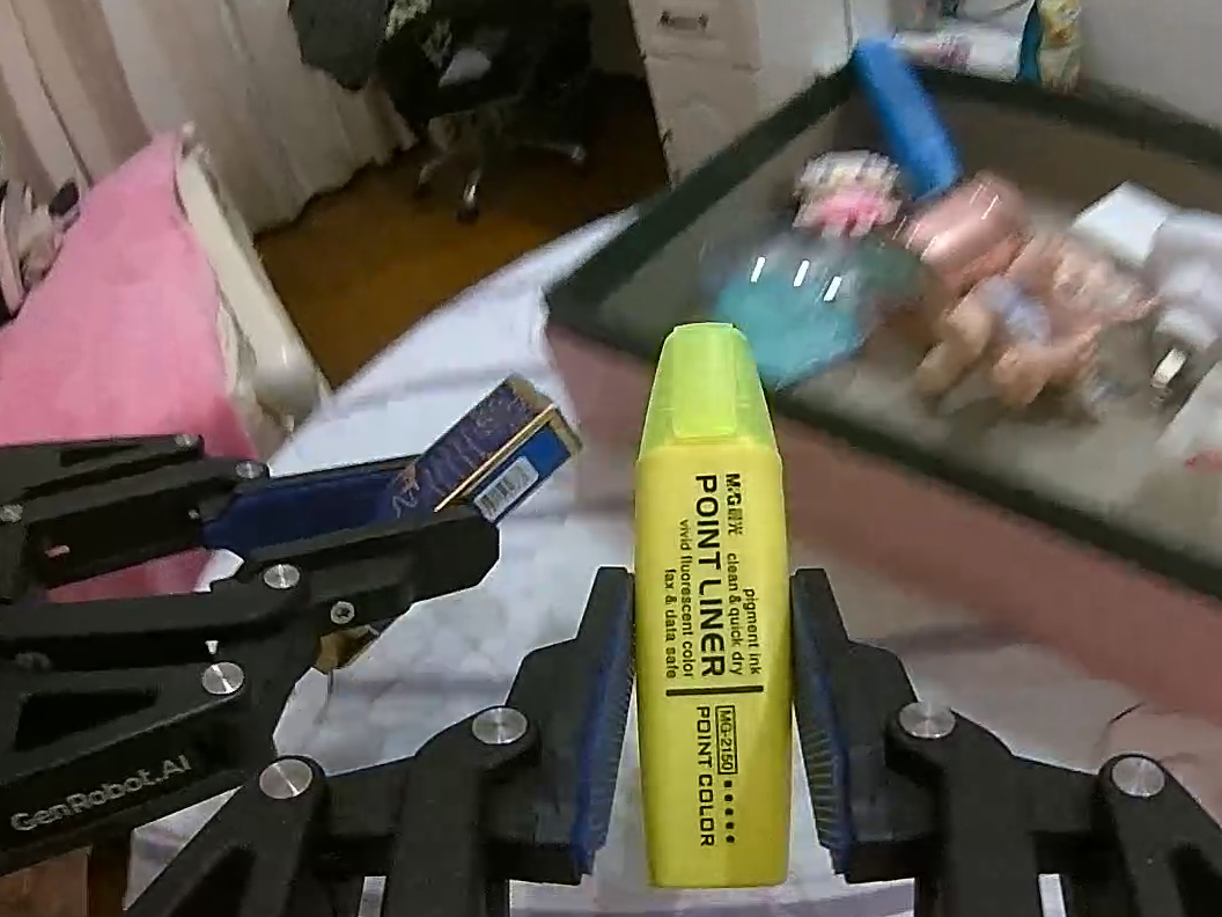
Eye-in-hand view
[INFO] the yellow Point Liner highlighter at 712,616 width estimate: 2.3 centimetres.
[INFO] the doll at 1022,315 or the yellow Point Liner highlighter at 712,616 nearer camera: The yellow Point Liner highlighter.
